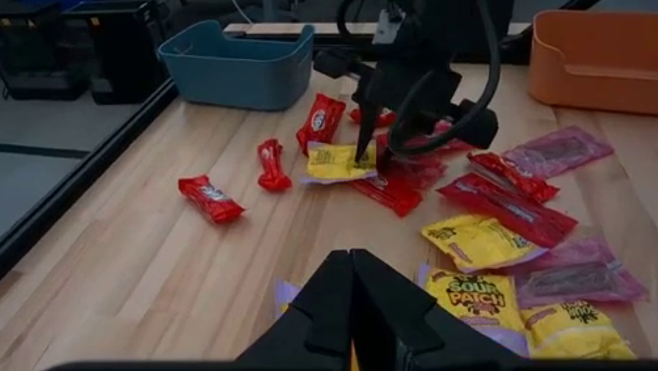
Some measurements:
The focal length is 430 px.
I want to know how far pixel (375, 122) is from pixel (511, 241). (Unit: cm)
16.5 centimeters

How much farther away does pixel (348, 121) sit than pixel (511, 241)? (Unit: cm)
19.9 centimeters

I'm wondering how far pixel (16, 332) is from pixel (8, 168). (Unit: cm)
211.2 centimeters

Looking at this photo, what's the depth of pixel (16, 332)? (Unit: cm)
32.3 centimeters

Say whether pixel (375, 122) is located less than 60 centimeters from the camera that shot this. Return a boolean.
True

How far does pixel (67, 138) sit from pixel (279, 105)? (Unit: cm)
207.2 centimeters

Compare the depth of pixel (67, 138) and pixel (279, 105); which is closer to the camera?
Pixel (279, 105)

